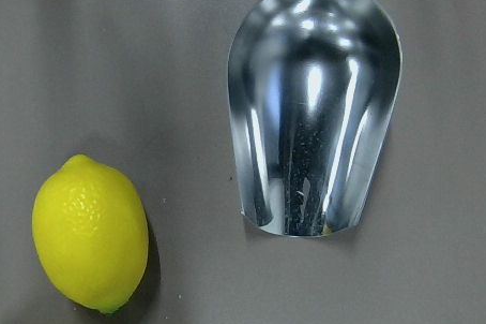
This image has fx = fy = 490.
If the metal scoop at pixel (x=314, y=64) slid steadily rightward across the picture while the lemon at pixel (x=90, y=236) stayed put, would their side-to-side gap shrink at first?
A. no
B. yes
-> A
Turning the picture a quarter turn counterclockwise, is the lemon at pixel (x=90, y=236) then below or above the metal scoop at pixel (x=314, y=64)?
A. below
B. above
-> A
